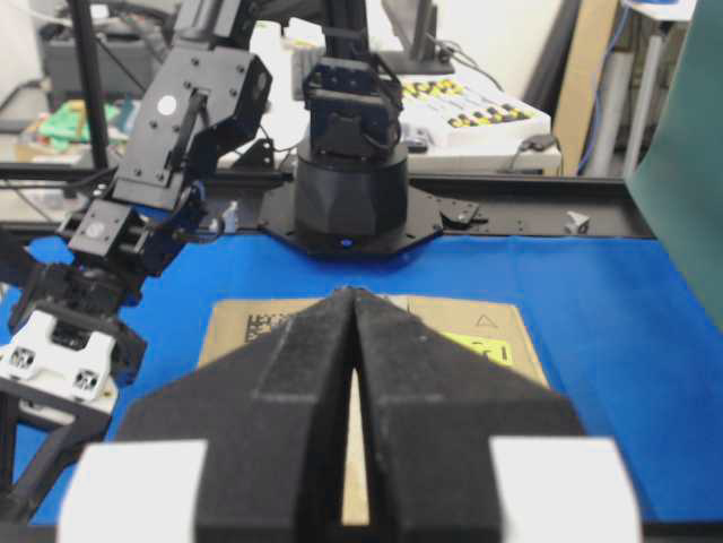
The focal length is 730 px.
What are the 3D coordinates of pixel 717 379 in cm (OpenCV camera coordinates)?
(29.9, 8.1, 60.9)

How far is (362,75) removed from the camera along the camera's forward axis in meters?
0.648

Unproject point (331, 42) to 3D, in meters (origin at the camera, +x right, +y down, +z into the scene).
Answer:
(-0.022, -0.210, 0.645)

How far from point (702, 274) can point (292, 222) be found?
41.7 cm

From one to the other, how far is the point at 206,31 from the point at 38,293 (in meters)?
0.208

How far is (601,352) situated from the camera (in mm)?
639

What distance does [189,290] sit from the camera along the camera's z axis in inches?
27.70

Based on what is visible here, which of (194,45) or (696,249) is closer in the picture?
(194,45)

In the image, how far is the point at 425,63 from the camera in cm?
153.5

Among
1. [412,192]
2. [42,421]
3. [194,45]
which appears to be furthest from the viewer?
[412,192]

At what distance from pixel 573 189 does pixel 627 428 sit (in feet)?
1.464

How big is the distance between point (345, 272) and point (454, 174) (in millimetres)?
277

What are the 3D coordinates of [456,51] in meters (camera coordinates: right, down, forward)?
(0.222, -0.512, 1.634)

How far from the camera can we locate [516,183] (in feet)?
3.056

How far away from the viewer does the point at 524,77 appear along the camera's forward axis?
9.806 ft

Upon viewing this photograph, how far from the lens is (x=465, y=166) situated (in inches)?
45.67

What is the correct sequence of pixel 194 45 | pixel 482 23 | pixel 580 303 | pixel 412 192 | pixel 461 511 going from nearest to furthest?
pixel 461 511, pixel 194 45, pixel 580 303, pixel 412 192, pixel 482 23

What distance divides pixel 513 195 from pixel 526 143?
10.95 inches

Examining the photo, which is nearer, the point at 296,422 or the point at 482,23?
the point at 296,422

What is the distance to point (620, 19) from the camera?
2634 millimetres

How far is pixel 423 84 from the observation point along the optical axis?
4.565ft

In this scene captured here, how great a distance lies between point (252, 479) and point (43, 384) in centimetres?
34.0
